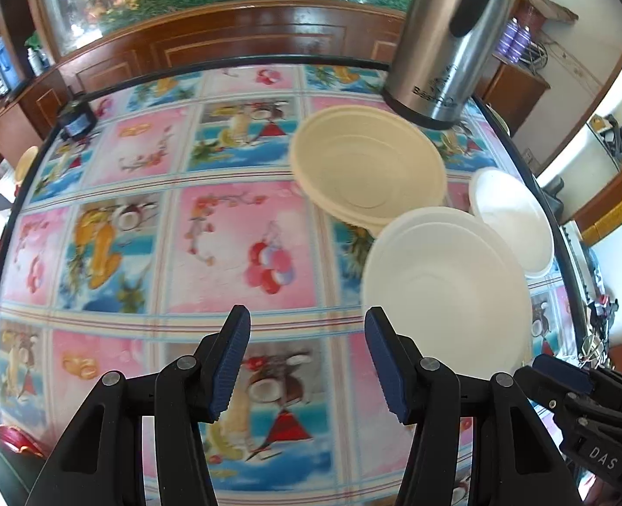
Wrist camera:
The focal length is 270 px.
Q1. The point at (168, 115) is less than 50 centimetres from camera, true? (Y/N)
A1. Y

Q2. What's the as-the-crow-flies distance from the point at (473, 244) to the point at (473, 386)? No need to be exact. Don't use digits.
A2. sixteen centimetres

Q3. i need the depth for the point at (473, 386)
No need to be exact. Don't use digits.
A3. seven centimetres

